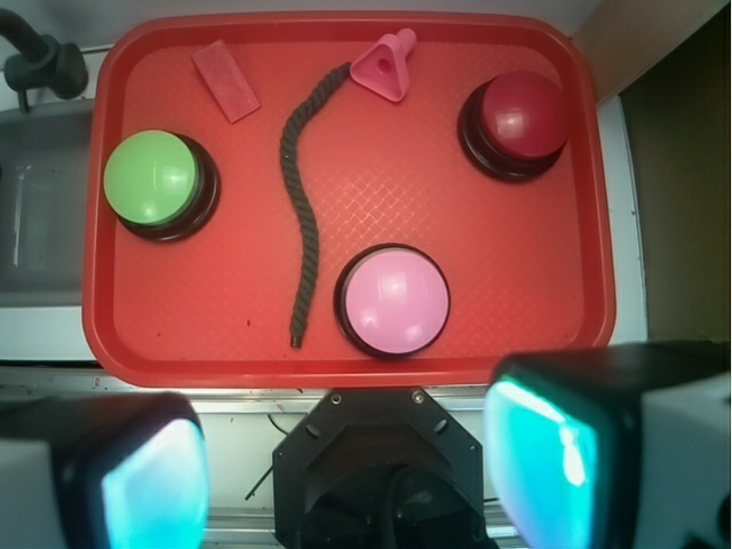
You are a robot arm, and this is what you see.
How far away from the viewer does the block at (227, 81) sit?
30.2 cm
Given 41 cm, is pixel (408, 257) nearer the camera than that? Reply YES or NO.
YES
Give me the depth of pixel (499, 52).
31.6 cm
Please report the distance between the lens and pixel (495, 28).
30.6 cm
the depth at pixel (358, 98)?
30.9 cm
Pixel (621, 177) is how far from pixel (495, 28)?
17.2 cm
